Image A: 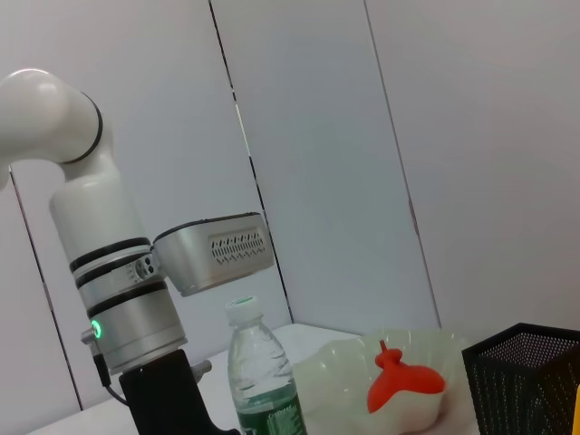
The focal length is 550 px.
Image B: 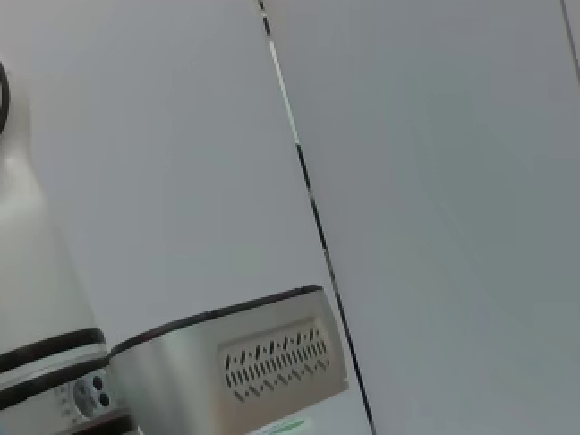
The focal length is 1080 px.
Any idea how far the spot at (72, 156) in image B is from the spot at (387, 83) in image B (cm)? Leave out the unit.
28.4
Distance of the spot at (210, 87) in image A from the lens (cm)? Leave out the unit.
102.7
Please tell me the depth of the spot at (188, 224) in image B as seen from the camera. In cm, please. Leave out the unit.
101.5
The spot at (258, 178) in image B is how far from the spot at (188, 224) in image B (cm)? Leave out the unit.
8.4
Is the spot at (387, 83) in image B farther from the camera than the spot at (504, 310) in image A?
Yes.
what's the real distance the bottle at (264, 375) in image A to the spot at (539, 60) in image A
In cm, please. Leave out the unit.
39.0
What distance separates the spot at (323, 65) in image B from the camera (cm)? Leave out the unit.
99.4
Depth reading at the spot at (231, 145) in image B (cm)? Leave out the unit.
103.9
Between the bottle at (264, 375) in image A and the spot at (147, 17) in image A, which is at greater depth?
spot at (147, 17) in image A
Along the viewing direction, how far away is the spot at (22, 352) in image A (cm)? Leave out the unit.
85.5
